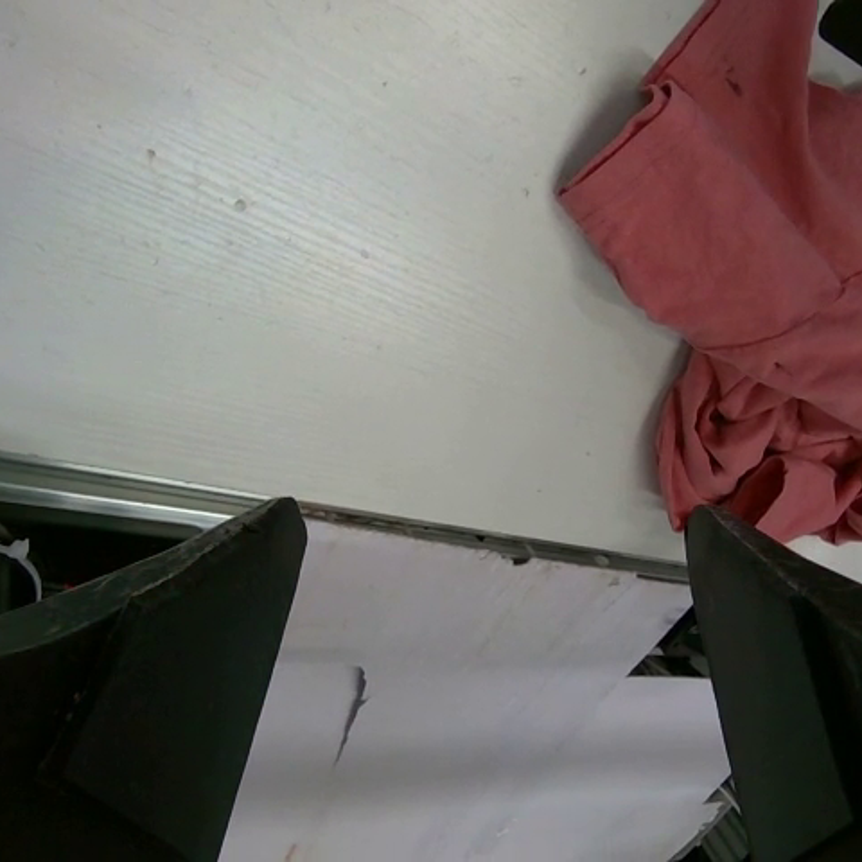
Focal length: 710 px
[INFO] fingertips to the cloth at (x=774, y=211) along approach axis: 219 millimetres.
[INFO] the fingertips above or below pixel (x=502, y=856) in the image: Above.
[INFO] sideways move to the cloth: 129 millimetres to the right.
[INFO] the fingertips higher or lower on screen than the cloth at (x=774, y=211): Lower.
